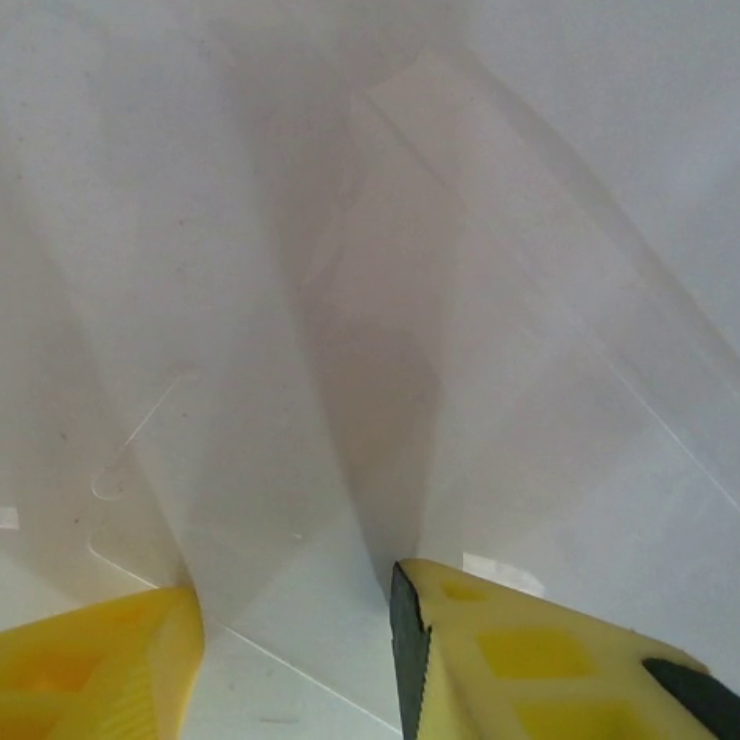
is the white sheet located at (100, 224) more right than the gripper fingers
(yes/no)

no

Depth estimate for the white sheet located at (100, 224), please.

~0.073 m

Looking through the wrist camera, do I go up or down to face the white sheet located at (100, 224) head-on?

up

